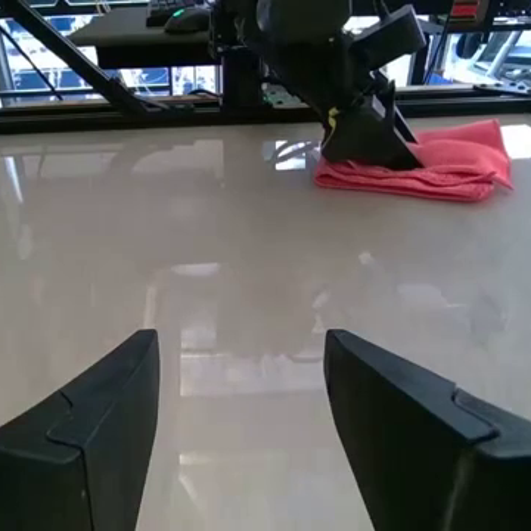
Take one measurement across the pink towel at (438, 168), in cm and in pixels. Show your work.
Actual size ≈ 15.4 cm
Edge pixels: (333, 187), (506, 156)
Apparent size = √((506 − 333)² + (187 − 156)²) = 176 px
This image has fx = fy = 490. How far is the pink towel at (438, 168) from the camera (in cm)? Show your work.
Depth = focal length × actual size ÷ apparent size = 490 × 15.4 ÷ 176 = 42.9 cm
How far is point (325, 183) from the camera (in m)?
0.44
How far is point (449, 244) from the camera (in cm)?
35.2
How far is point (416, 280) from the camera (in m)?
0.32
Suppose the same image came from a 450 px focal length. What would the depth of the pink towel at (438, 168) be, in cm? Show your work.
Depth = focal length × actual size ÷ apparent size = 450 × 15.4 ÷ 176 = 39.4 cm
